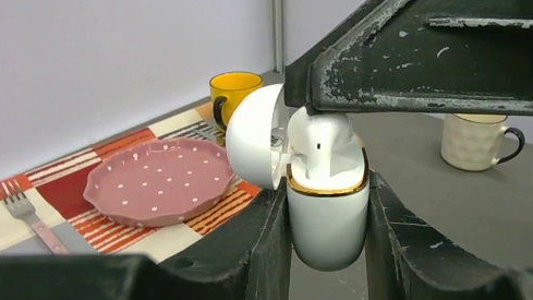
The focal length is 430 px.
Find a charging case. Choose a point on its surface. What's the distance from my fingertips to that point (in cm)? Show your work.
Where the fingertips would meet: pixel (328, 183), depth ≈ 14.9 cm
Charging case: pixel (316, 150), depth ≈ 11.0 cm
Ahead = object depth − fingertip depth = 11.0 − 14.9 = -3.9 cm
Right of the fingertips ≈ -0.3 cm
Down from the fingertips ≈ -1.4 cm
Total distance = √(ahead² + right² + down²) = √((-3.9)² + (-0.3)² + (-1.4)²) = 4.2 cm
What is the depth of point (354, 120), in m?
0.797
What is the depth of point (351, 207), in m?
0.109
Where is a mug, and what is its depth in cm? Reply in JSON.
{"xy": [471, 138], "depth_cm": 62.5}
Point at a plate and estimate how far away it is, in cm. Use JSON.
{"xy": [161, 182], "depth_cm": 58.4}
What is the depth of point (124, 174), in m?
0.599
